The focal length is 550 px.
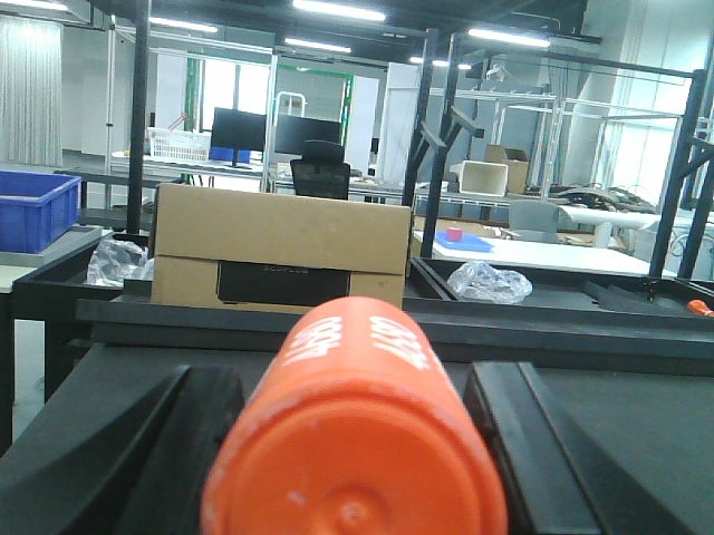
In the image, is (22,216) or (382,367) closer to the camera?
(382,367)

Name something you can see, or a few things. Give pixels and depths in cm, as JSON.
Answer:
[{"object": "blue plastic crate", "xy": [34, 206], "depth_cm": 137.2}, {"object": "cylindrical capacitor", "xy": [357, 414], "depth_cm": 7.9}, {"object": "tan cardboard box", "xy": [278, 241], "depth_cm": 97.2}]

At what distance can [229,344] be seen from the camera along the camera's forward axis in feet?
3.20

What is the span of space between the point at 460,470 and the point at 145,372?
2.912 feet

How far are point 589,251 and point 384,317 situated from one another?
2658mm

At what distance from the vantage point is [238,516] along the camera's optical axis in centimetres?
7.7

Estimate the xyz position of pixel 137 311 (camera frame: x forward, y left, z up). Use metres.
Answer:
(0.936, 0.344, -0.115)

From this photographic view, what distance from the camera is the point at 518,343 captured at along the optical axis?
104.6cm

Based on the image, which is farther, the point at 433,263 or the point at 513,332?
the point at 433,263

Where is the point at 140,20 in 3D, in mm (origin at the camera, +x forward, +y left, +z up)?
(1698, 615, 681)

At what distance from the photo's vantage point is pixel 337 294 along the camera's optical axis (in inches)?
39.51

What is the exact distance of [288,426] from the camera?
7.9 centimetres

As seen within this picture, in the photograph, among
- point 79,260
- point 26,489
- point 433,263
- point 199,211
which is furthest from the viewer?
point 433,263

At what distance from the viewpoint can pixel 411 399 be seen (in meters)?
0.08

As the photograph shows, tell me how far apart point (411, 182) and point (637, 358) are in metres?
1.01

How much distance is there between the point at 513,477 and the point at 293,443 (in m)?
0.03

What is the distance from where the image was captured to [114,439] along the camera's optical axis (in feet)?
0.26

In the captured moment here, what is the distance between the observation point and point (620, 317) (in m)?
1.32
